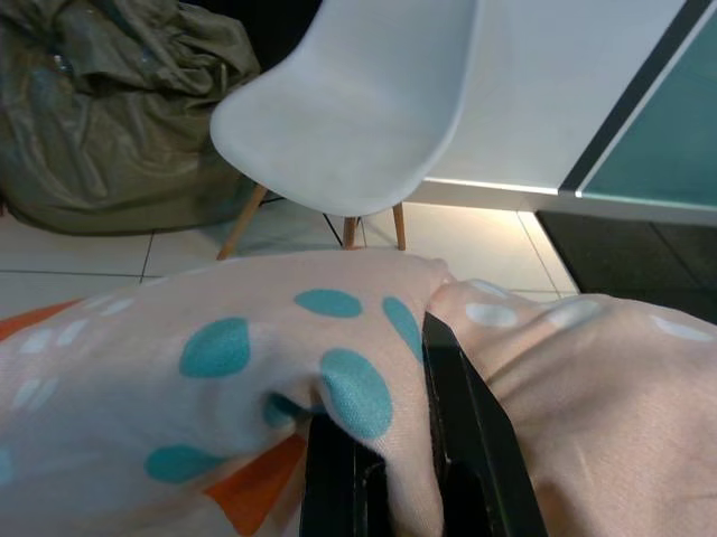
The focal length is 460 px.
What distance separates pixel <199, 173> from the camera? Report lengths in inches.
40.4 inches
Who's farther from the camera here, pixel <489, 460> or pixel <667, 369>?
pixel <667, 369>
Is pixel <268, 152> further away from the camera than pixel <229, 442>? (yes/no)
yes
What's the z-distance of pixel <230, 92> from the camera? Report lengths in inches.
39.2 inches
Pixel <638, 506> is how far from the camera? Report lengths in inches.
2.8 inches
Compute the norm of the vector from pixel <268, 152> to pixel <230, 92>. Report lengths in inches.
9.8 inches
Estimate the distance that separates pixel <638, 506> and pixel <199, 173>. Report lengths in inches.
41.9 inches
